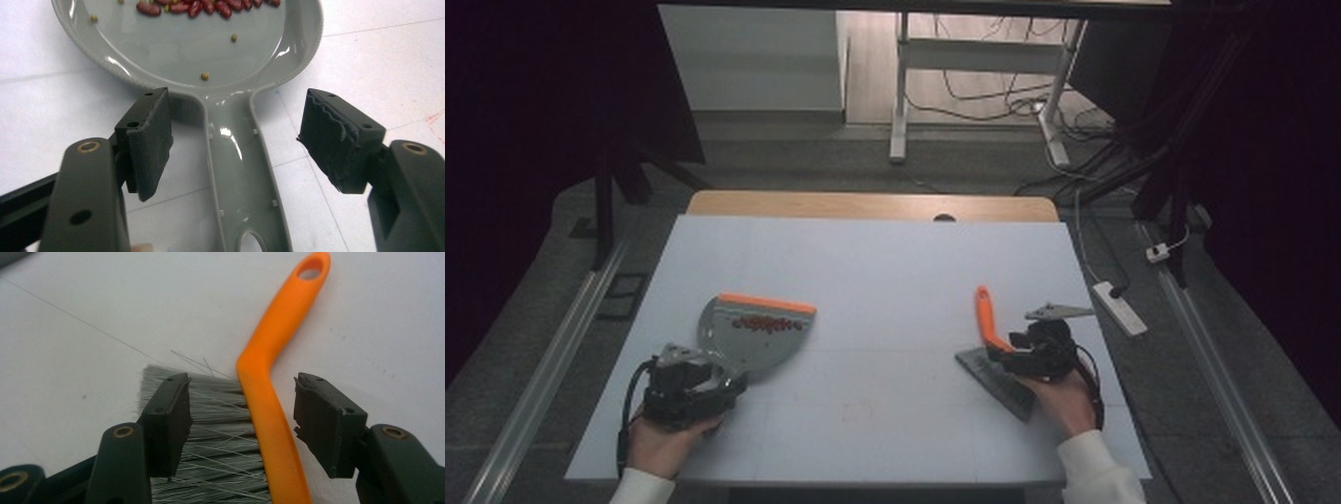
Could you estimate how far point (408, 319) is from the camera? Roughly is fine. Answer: Estimated at 143 mm.
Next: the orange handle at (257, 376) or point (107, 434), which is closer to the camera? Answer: That's point (107, 434).
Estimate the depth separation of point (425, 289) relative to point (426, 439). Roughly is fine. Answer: Around 39 mm, I think.
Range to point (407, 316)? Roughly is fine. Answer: Estimated at 144 mm.
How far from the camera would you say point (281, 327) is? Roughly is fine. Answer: It's 145 mm away.
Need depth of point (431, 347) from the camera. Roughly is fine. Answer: Maybe 132 mm.
